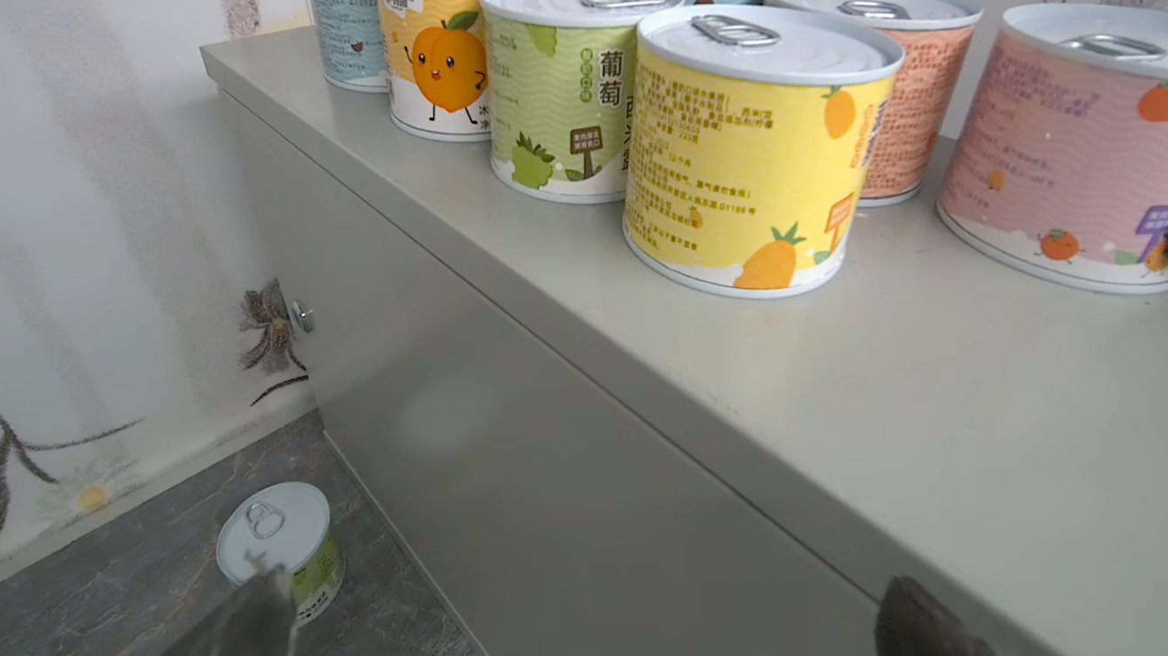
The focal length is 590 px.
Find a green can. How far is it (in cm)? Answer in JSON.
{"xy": [280, 551], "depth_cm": 41.6}
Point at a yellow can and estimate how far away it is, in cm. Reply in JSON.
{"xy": [748, 147], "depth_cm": 15.2}
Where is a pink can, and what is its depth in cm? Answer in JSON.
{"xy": [1117, 138], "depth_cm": 15.7}
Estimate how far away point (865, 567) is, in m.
0.121
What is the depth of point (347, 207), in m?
0.279
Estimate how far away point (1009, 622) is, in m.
0.103
